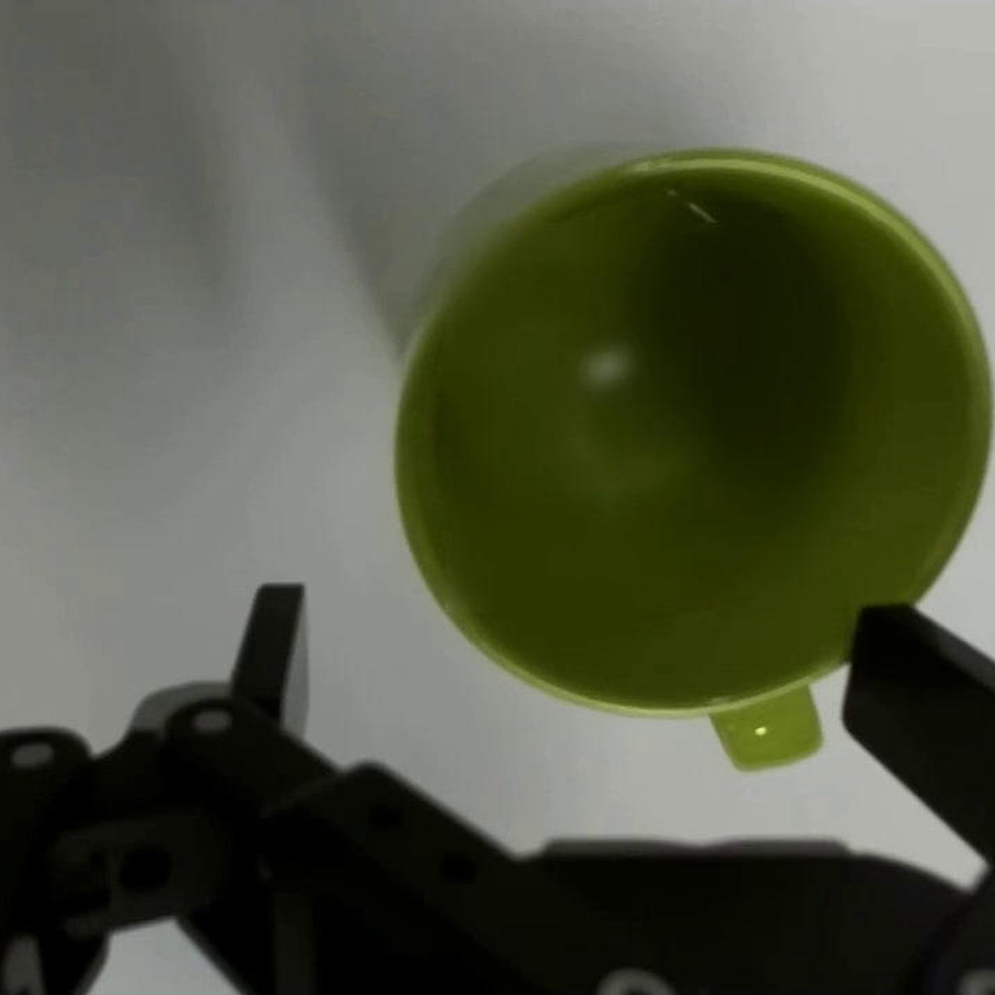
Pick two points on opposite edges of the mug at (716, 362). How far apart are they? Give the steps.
Physical size ≈ 8.8 cm
Endpoints: (581, 703), (796, 162)
Size in pixels = √((796 - 581)² + (703 - 162)²) = 582 px
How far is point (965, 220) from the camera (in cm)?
22.3
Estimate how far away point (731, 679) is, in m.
0.17
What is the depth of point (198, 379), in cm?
24.1
